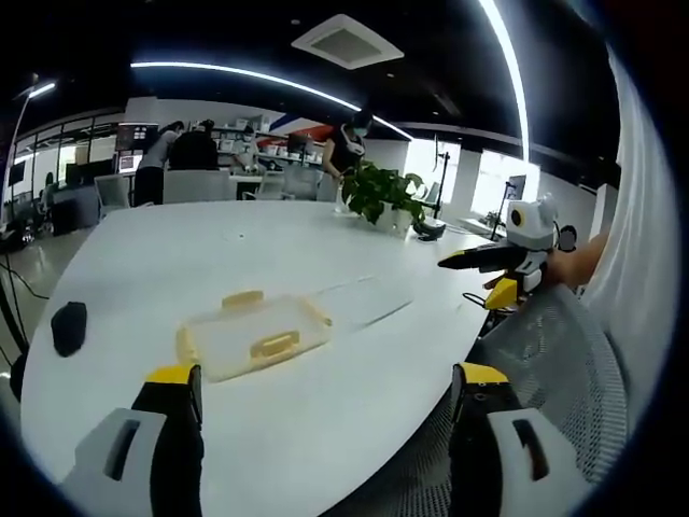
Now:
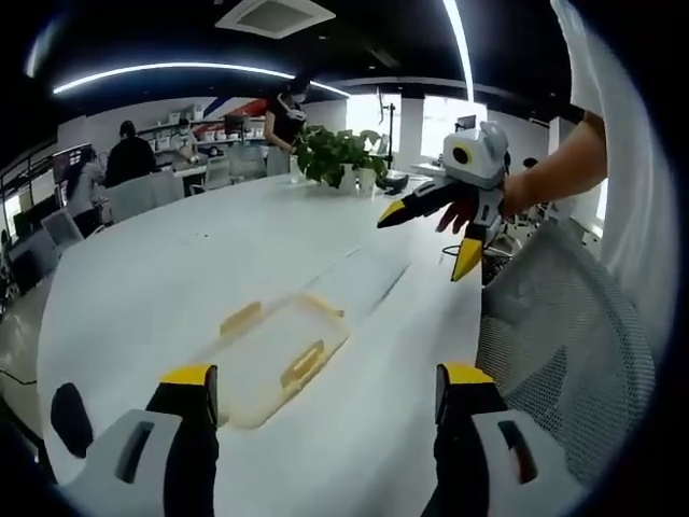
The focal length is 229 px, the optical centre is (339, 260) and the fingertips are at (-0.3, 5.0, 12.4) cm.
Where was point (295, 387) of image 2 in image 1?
[263, 362]
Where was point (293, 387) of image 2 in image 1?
[261, 361]
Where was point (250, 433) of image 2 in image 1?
[210, 383]
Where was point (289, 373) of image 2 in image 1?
[259, 346]
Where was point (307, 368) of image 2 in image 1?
[278, 350]
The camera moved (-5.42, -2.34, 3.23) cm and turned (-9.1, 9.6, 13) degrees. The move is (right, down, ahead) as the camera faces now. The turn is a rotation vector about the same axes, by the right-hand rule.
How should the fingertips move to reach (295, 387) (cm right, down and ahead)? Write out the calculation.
Match in image 1: (263, 362)
Lens distortion: large, but it mostly cancels out here
With the camera's turn undone = (263, 362) rotated by (9.1, -9.6, -13) degrees = (246, 344)
Disparity in x = 246 - 295 = -49 px
Pixels from centre = 246 - 339 = -93 px
Depth = (focal length * move right - pixels from centre * move ahead) / disparity = (229 * (-5.42) - (-93) * 3.23) / (-49) = (-1241.18 - (-300.39)) / (-49) = -940.79 / (-49) = 19.2 cm
Right of the camera ~ -4.2 cm
Down from the camera ~ 12.1 cm
Offset = (right, down, depth) - fingertips = (-4.2, 12.1, 19.2) - (-0.3, 5.0, 12.4) = (-3.9, 7.1, 6.8) cm
Would the fingertips close on that exact spot? no
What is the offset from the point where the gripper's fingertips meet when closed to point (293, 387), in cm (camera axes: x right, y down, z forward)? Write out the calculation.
Match in image 1: (261, 361)
Lens distortion: large, but it mostly cancels out here
With the camera's turn undone = (261, 361) rotated by (9.1, -9.6, -13) degrees = (244, 344)
Disparity in x = 244 - 293 = -49 px
Pixels from centre = 244 - 339 = -95 px
Depth = (focal length * move right - pixels from centre * move ahead) / disparity = (229 * (-5.42) - (-95) * 3.23) / (-49) = (-1241.18 - (-306.85)) / (-49) = -934.33 / (-49) = 19.1 cm
Right of the camera ~ -4.3 cm
Down from the camera ~ 12.1 cm
Offset = (right, down, depth) - fingertips = (-4.3, 12.1, 19.1) - (-0.3, 5.0, 12.4) = (-4.0, 7.1, 6.7) cm
Would the fingertips close on that exact spot? no
